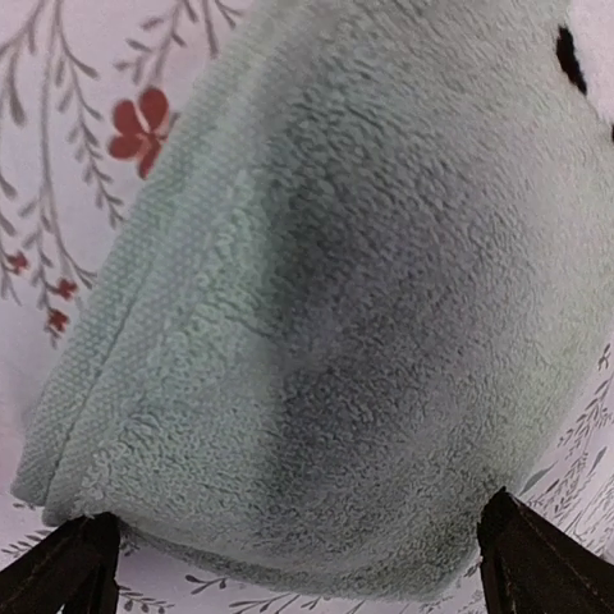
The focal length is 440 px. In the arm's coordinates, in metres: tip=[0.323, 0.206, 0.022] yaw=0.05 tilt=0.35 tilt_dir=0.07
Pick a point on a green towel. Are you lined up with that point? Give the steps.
Green towel: pixel (372, 265)
Spot straight below the gripper: (281, 489)
Gap right in the image ≈ 0.023 m
Gap up in the image ≈ 0.056 m
Image right, in the arm's axes = (cos(yaw), sin(yaw)) = (cos(0.05), sin(0.05)) = (0.999, 0.050)
Image up, in the arm's axes = (-sin(yaw), cos(yaw)) = (-0.050, 0.999)
Move = gap right × image right + gap up × image up = 0.023 × (0.999, 0.050) + 0.056 × (-0.050, 0.999) = (0.020, 0.057) m
Goal = tip + move = (0.323, 0.206) + (0.020, 0.057) = (0.343, 0.263) m
Distance to move = √(0.020² + 0.057²) = 0.060 m
Lined up (within 0.02 m)? 0.060 ≥ 0.02, so no
